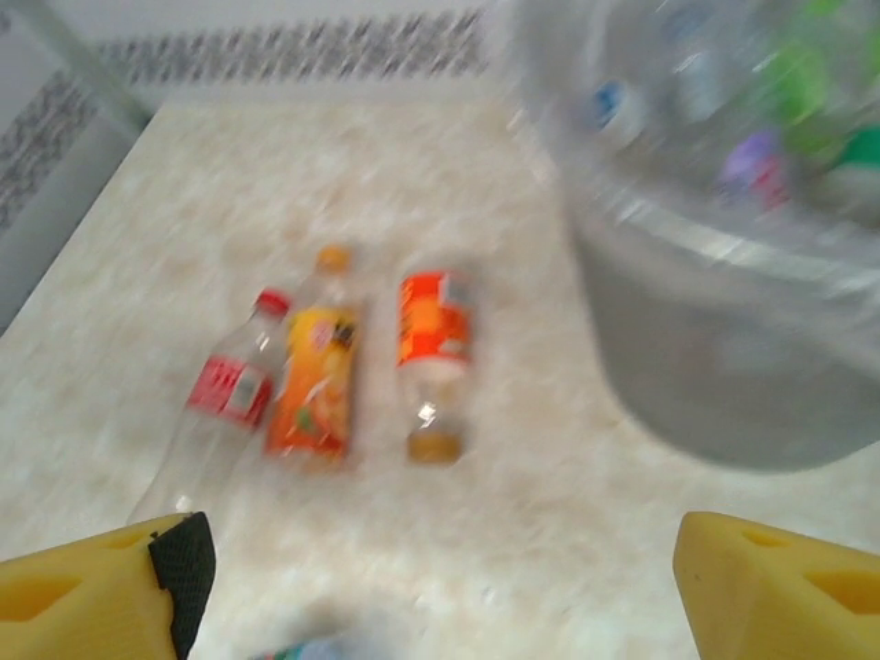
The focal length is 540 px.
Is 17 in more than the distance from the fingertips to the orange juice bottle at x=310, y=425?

yes

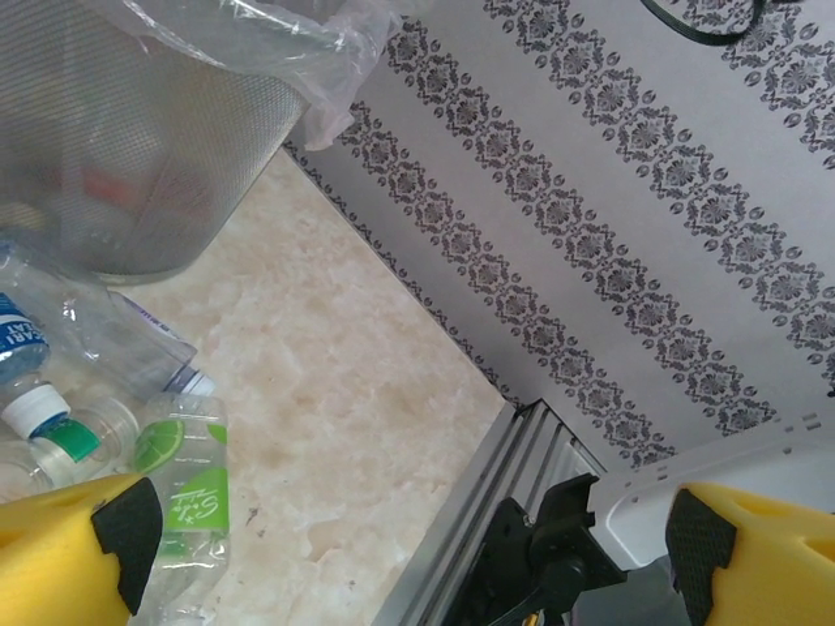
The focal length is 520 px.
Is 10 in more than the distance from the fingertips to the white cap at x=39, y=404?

no

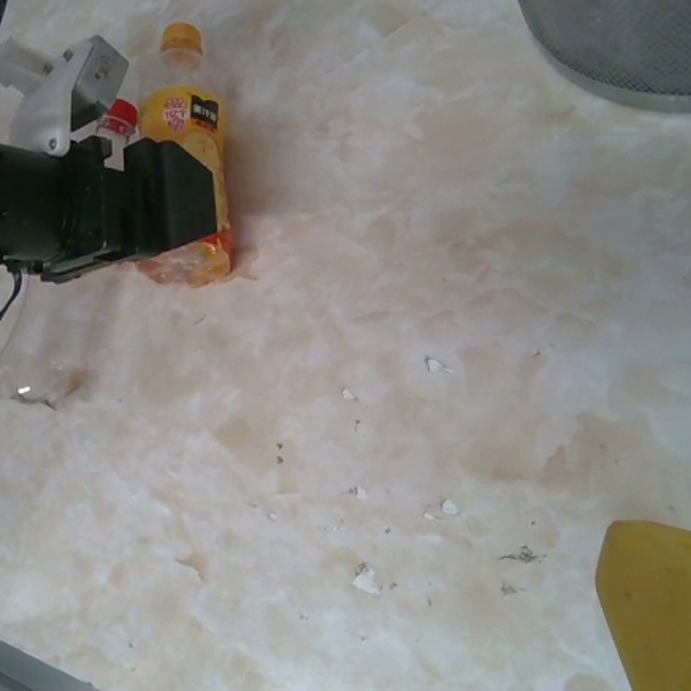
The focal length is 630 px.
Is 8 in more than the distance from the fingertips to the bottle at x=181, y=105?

no

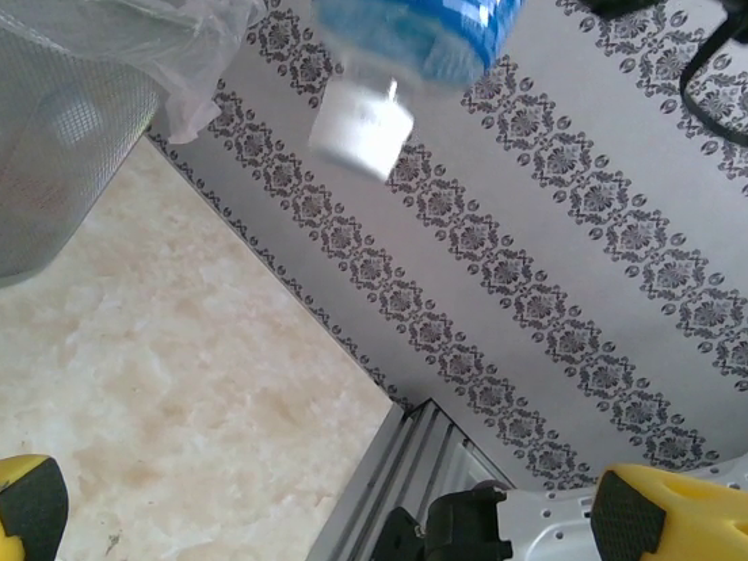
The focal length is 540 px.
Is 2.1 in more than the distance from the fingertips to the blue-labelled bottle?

no

